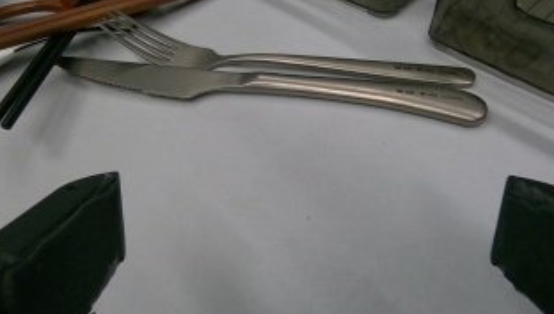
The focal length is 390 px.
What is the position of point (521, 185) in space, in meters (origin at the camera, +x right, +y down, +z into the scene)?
(0.049, 0.006, 0.079)

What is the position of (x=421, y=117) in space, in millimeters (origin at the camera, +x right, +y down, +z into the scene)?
(64, -17, 173)

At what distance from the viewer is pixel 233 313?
12.8 centimetres

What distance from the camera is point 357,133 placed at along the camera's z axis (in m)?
0.171

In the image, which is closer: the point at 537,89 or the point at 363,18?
the point at 537,89

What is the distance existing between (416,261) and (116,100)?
0.530ft

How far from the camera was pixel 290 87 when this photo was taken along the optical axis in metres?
0.186

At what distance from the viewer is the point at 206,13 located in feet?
0.799

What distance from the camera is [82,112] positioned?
19.6 centimetres

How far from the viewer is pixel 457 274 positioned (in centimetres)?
13.0

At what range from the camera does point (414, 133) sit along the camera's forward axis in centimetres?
16.8

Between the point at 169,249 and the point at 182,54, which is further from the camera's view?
the point at 182,54

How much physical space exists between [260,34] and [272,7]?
27mm

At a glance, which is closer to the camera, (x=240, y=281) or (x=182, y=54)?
(x=240, y=281)

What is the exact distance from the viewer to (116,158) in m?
0.174

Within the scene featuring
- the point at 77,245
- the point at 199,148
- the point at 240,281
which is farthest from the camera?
the point at 199,148

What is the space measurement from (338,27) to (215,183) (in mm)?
120

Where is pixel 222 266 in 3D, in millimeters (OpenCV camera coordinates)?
(-19, 40, 138)

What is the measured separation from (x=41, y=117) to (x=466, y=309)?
0.208 meters

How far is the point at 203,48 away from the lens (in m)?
0.215

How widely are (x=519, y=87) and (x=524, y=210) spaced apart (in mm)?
124

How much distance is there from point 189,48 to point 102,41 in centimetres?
6.2

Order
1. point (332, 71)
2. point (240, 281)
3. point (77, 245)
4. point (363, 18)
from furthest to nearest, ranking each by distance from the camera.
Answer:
1. point (363, 18)
2. point (332, 71)
3. point (240, 281)
4. point (77, 245)
